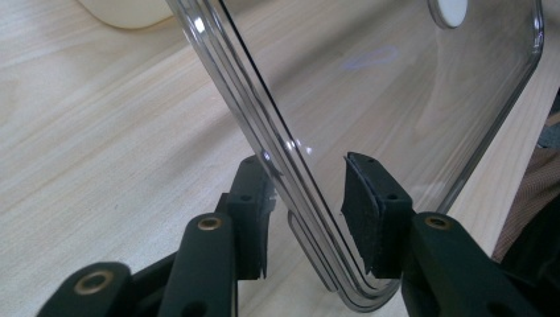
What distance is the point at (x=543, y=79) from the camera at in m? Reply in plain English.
The range from the camera to the point at (x=543, y=79) is 0.247 metres.

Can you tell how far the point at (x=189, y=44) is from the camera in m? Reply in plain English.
The point at (x=189, y=44) has a depth from the camera of 0.188 metres.

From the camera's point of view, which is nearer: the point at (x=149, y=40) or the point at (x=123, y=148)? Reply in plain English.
For the point at (x=149, y=40) versus the point at (x=123, y=148), closer to the camera is the point at (x=123, y=148).

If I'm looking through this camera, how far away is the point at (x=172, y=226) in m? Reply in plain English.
Along the camera's viewing axis, the point at (x=172, y=226) is 0.137 metres out.

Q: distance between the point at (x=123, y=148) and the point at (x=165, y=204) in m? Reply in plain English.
Measured point to point, the point at (x=123, y=148) and the point at (x=165, y=204) are 0.038 metres apart.

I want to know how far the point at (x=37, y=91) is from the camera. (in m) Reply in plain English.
Along the camera's viewing axis, the point at (x=37, y=91) is 0.154 metres out.

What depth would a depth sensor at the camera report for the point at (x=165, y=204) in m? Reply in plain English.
The distance between the lens and the point at (x=165, y=204) is 0.141 metres.

